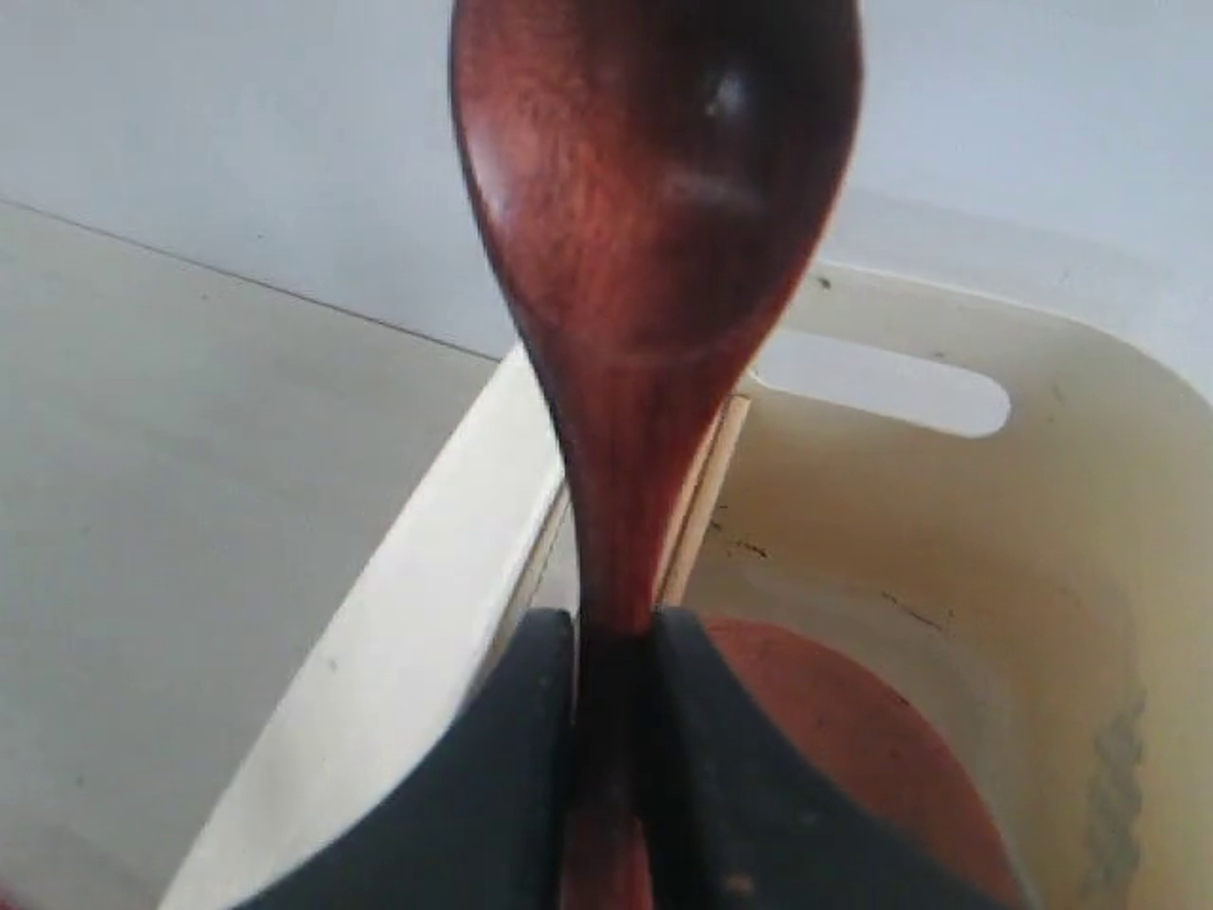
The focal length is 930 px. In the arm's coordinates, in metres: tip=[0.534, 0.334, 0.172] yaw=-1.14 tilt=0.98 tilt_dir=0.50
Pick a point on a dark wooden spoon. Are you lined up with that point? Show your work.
Dark wooden spoon: at (647, 283)
Where the gripper would land, going straight down: (614, 679)
Offset right in the picture ≈ 0.006 m
Offset up in the picture ≈ 0.023 m
Picture right, in the arm's axes = (cos(yaw), sin(yaw)) = (cos(-1.14), sin(-1.14)) = (0.418, -0.909)
Picture up, in the arm's axes = (-sin(yaw), cos(yaw)) = (0.909, 0.418)
Move = offset right × picture right + offset up × picture up = 0.006 × (0.418, -0.909) + 0.023 × (0.909, 0.418) = (0.023, 0.004) m
Goal = tip + move = (0.534, 0.334) + (0.023, 0.004) = (0.557, 0.338) m
Distance to move = √(0.023² + 0.004²) = 0.023 m
Lined up (within 0.02 m)? 0.023 ≥ 0.02, so no
